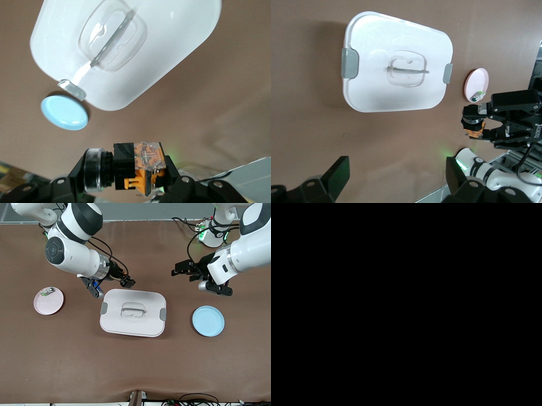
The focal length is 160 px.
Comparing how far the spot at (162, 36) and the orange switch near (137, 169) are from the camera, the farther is the spot at (162, 36).
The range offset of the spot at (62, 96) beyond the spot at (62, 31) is 31.5 cm.
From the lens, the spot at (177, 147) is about 71.9 cm away.
